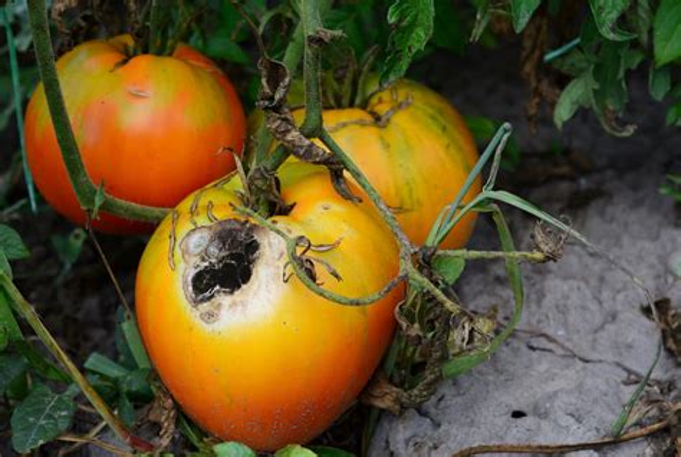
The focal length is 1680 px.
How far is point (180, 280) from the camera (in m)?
0.54
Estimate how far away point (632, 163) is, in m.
0.71
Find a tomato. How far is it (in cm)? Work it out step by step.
Pixel: (265, 311)
Endpoints: (198, 423), (354, 187)
Span in pixels = √((354 − 198)² + (423 − 187)²) = 283 px
True span ≈ 9.0 cm
Distance = focal length × true span / span in pixels = 1680 × 9.0 / 283 = 53.4 cm
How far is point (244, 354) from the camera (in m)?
0.53
